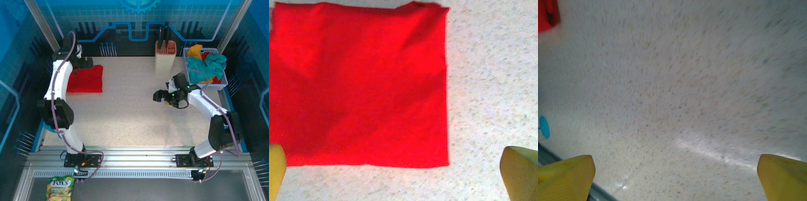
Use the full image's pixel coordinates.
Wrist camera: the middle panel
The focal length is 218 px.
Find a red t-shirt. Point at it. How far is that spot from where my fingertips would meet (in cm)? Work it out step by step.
Where the fingertips would meet: pixel (391, 158), depth: about 9.3 cm
Red t-shirt: pixel (357, 84), depth: about 26.7 cm
Forward = object depth - fingertip depth = 26.7 - 9.3 = 17.4 cm
Right of the fingertips: about -3.9 cm
Down from the fingertips: about -2.6 cm
Straight-line distance = sqrt(forward^2 + right^2 + down^2) = sqrt(17.4^2 + (-3.9)^2 + (-2.6)^2) = 18.0 cm
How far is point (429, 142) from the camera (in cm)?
27.7
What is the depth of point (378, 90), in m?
0.270
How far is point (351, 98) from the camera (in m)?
0.265
